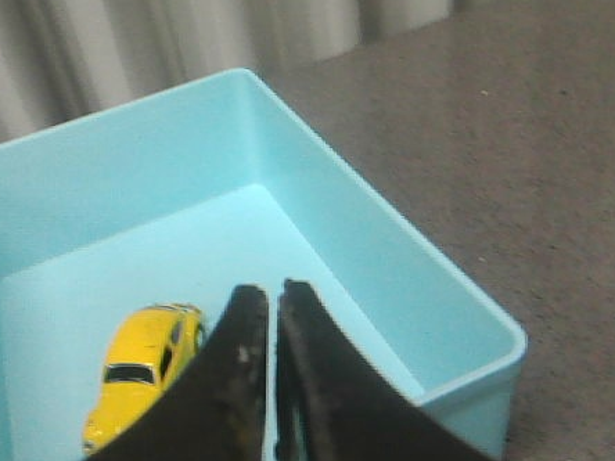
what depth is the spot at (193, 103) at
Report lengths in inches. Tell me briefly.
Along the camera's viewing axis, the spot at (193, 103) is 18.5 inches out.

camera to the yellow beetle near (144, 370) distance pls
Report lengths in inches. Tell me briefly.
Relative to the camera, the yellow beetle near (144, 370) sits at a depth of 14.5 inches.

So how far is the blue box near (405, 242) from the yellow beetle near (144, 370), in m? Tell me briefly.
From the blue box near (405, 242) to the yellow beetle near (144, 370) it is 0.154 meters.

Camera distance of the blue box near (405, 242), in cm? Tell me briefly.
Along the camera's viewing axis, the blue box near (405, 242) is 33.1 centimeters out.

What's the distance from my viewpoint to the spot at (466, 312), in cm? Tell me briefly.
Relative to the camera, the spot at (466, 312) sits at a depth of 30.3 centimeters.

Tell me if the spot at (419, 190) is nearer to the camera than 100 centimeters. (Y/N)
Y.

